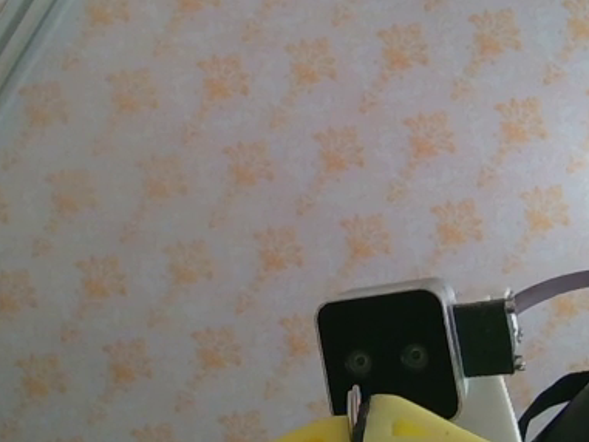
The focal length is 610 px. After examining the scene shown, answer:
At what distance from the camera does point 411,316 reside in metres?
0.185

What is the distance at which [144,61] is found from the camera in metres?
0.639

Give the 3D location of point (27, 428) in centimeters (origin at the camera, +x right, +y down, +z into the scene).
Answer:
(-28.2, 22.0, 67.3)

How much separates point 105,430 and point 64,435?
4.5 centimetres

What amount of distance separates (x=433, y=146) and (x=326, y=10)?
0.177 meters

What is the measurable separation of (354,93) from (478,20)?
0.146m

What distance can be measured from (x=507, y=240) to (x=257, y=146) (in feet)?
0.910

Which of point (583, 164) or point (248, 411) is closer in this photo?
point (583, 164)

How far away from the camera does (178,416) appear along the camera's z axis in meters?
0.657

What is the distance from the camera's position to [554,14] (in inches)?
23.28

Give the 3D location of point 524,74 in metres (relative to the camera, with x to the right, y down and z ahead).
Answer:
(0.236, -0.150, 0.600)

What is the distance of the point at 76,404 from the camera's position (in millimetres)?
667

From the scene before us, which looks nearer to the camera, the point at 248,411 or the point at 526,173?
the point at 526,173

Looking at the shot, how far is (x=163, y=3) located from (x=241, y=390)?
1.344 feet

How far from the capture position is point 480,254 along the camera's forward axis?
0.619m

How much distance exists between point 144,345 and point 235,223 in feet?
0.529

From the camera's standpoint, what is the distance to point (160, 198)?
646 millimetres

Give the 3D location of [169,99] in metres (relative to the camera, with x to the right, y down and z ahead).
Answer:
(-0.128, -0.126, 0.639)

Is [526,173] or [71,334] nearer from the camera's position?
[526,173]

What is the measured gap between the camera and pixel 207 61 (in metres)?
0.633

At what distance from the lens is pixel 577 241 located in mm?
607
